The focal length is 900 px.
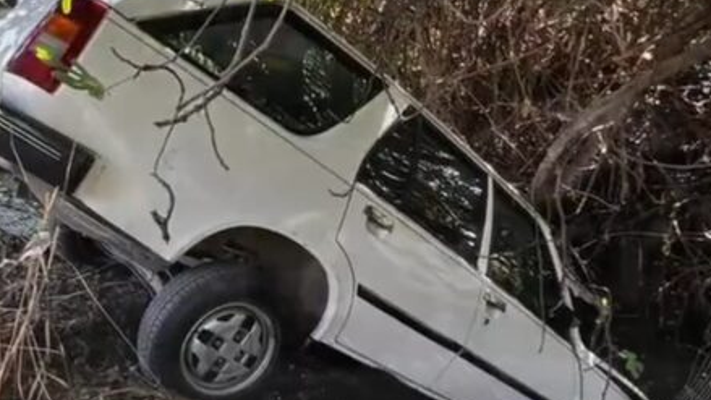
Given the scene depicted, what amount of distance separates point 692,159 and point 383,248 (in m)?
2.47

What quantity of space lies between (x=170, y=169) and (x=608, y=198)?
3029 mm

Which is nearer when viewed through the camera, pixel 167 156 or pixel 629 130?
pixel 167 156

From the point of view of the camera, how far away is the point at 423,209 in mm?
4140

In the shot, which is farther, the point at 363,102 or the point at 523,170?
the point at 523,170

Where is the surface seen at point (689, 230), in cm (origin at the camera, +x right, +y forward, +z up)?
(198, 571, -19)

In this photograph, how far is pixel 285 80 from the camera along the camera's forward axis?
12.4ft

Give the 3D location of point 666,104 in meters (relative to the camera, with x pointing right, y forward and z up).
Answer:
(1.74, 5.36, 0.54)

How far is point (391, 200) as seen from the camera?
4.02m

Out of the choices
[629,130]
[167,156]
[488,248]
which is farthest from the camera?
[629,130]

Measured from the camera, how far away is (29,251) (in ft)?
9.20

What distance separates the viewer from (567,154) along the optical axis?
4.49 metres

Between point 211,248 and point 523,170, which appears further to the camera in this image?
point 523,170

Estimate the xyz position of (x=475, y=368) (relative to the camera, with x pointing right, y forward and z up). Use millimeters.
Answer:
(537, 4222, -776)

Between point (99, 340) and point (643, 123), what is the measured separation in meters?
3.27

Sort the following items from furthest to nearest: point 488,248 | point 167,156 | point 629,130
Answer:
point 629,130 → point 488,248 → point 167,156

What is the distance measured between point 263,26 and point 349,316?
1.28m

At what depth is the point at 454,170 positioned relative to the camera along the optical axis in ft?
14.1

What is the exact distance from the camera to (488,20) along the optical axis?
4.38 metres

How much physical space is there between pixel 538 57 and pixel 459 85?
1.41ft

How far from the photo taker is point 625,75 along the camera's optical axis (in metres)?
4.62

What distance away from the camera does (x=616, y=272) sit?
5815mm

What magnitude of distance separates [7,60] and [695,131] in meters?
3.91
